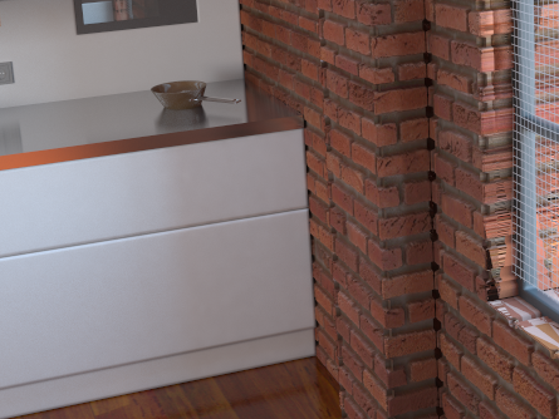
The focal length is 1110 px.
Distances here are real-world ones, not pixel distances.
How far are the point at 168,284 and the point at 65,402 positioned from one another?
1.65 ft

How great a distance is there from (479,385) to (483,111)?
2.20ft

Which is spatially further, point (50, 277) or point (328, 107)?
point (50, 277)

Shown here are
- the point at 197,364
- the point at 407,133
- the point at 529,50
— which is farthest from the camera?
the point at 197,364

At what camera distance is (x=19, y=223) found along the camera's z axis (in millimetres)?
3445

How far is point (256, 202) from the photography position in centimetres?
366

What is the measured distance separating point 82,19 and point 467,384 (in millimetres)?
2087

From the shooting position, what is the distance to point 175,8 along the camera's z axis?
4115mm

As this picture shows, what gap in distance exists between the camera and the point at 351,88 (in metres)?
2.75

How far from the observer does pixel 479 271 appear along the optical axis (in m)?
2.55

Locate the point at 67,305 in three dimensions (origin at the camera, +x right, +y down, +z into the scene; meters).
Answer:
(-0.67, 0.30, 3.57)

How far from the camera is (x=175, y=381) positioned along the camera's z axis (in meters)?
3.77

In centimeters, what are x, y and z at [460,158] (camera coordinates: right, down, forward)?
(41, -12, 252)

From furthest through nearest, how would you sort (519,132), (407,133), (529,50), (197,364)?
(197,364) > (407,133) > (519,132) > (529,50)

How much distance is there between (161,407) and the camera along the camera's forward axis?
3634 millimetres

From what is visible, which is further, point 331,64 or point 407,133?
point 331,64

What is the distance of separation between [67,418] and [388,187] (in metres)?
1.50

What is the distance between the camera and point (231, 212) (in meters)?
3.64

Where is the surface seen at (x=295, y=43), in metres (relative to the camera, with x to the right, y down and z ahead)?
(0.05, -0.54, 3.58)

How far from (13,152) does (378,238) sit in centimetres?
126

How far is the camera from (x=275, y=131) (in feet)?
11.8

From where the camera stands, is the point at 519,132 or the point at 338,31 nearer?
the point at 519,132

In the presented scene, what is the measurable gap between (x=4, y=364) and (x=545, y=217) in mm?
1867
